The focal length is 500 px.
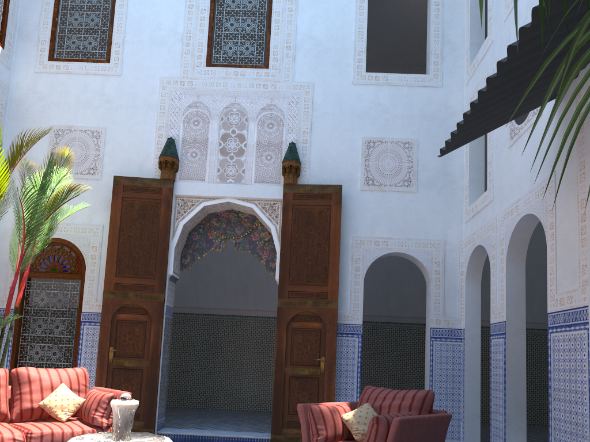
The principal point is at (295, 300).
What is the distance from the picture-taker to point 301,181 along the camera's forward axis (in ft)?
16.4

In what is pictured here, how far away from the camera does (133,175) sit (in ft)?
16.5

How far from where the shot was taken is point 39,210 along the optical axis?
12.6 feet

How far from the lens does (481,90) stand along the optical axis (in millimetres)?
2405

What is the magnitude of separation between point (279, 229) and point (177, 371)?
3.10 metres

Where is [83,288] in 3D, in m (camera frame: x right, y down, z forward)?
(-2.06, -0.12, 4.92)

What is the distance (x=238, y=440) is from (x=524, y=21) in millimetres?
4161

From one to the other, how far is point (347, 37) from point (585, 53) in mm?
4329

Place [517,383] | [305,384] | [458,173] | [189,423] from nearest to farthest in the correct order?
[517,383] < [305,384] < [458,173] < [189,423]

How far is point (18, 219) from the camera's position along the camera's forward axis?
404 centimetres

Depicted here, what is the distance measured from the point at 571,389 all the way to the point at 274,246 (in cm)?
317

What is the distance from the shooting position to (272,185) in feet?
16.4

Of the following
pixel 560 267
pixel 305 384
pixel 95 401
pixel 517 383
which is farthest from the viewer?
pixel 305 384

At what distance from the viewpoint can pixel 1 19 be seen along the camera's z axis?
16.4ft

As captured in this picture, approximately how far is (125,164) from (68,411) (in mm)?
2631

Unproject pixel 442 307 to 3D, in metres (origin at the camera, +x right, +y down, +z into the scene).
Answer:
(1.42, 0.06, 4.84)

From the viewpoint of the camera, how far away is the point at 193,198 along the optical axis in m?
5.01

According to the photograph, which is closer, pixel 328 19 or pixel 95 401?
pixel 95 401

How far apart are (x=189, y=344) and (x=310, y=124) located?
356 cm

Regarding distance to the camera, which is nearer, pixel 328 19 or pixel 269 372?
pixel 328 19

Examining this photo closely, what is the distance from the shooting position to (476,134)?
3.09m

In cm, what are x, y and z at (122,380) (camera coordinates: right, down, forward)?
(-161, 74, 472)

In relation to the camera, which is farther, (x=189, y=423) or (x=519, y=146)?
(x=189, y=423)
